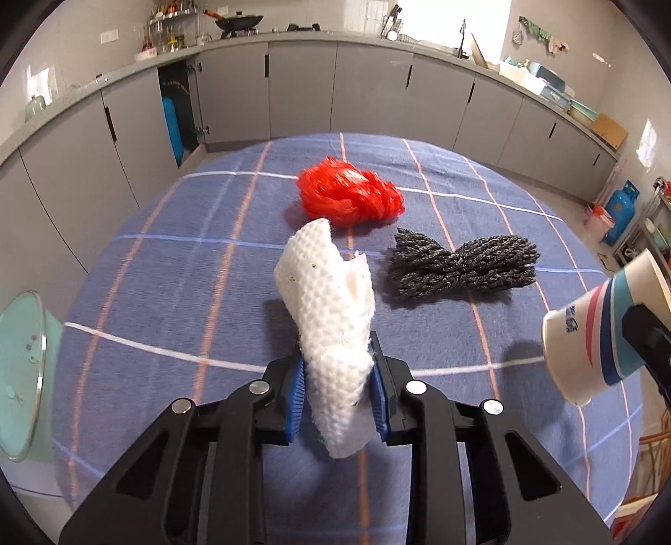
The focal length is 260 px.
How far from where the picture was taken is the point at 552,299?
0.595 feet

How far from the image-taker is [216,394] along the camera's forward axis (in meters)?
0.123

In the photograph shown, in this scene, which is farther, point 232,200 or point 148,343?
point 232,200

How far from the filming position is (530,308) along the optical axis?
17.5 centimetres

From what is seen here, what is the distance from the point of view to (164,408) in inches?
4.29

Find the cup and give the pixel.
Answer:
(595,335)

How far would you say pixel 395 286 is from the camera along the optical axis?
0.588 feet

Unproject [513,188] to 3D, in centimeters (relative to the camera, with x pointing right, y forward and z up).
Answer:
(25.1, 28.8, 12.3)

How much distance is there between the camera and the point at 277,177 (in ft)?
0.793

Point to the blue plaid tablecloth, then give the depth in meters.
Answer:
(167, 273), 0.162 meters

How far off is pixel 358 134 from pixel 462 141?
162.7 cm

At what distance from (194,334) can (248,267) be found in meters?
0.061

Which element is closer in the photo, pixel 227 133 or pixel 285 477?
pixel 285 477

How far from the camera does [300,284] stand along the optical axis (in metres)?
0.108

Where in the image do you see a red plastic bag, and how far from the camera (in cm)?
(347, 196), 18.3 cm

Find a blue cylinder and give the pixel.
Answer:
(172, 125)

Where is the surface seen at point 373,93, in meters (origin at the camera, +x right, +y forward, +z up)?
(0.226, 1.248, 1.084)

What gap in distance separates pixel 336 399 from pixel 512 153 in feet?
7.207

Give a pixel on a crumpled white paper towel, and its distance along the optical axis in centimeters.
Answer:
(331, 293), 10.1 centimeters

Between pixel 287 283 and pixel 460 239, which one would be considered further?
pixel 460 239

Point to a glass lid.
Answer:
[21, 377]

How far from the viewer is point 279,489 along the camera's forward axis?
9.5 cm

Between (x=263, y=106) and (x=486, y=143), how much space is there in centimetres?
154.7
